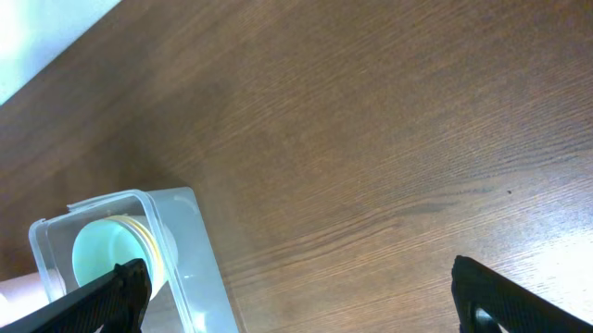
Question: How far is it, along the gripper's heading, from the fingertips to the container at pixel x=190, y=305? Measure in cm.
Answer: Approx. 15.3 centimeters.

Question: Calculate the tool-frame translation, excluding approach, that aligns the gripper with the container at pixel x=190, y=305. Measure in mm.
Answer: Move 110 millimeters left and 195 millimeters down.

